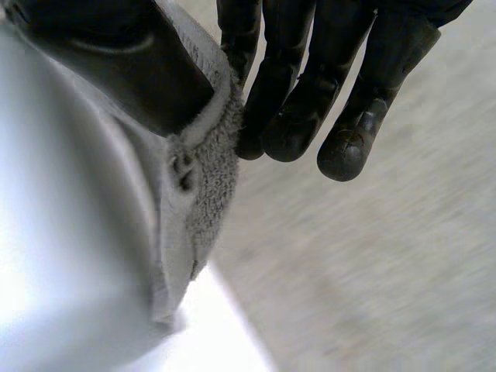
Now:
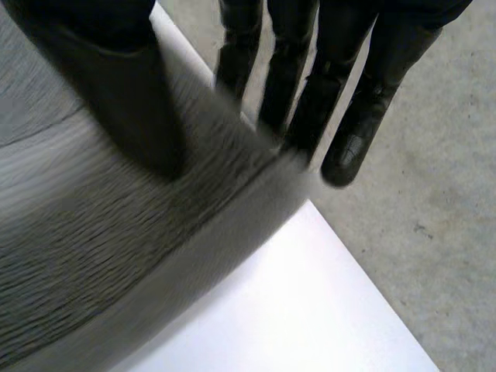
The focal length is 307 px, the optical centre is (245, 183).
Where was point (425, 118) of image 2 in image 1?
[340, 248]
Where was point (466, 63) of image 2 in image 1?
[370, 206]
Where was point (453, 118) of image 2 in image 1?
[362, 252]
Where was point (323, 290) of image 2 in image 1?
out of view
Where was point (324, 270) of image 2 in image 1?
out of view
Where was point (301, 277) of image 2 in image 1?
out of view
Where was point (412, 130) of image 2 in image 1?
[330, 257]
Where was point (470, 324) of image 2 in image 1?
out of view
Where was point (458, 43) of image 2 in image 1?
[364, 190]
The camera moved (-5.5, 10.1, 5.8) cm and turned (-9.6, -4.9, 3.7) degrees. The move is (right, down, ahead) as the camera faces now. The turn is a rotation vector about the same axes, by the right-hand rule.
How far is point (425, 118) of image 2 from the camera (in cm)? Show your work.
In image 1: (340, 248)
Lens distortion: small
With the camera's turn undone = (340, 248) rotated by (9.6, 4.9, -3.7) degrees = (370, 190)
Parallax in y = 190 − 118 = 72 px
Pixels from centre = 190 − 183 = 7 px
Depth = (focal length × move down − pixels from centre × move ahead) / parallax = (307 × 10.1 − 7 × 5.8) / 72 = (3100.7 − 40.6) / 72 = 3060.1 / 72 = 42.5 cm
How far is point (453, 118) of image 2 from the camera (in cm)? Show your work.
In image 1: (362, 252)
Lens distortion: small
With the camera's turn undone = (362, 252) rotated by (9.6, 4.9, -3.7) degrees = (393, 192)
Parallax in y = 192 − 118 = 74 px
Pixels from centre = 192 − 183 = 9 px
Depth = (focal length × move down − pixels from centre × move ahead) / parallax = (307 × 10.1 − 9 × 5.8) / 74 = (3100.7 − 52.2) / 74 = 3048.5 / 74 = 41.2 cm
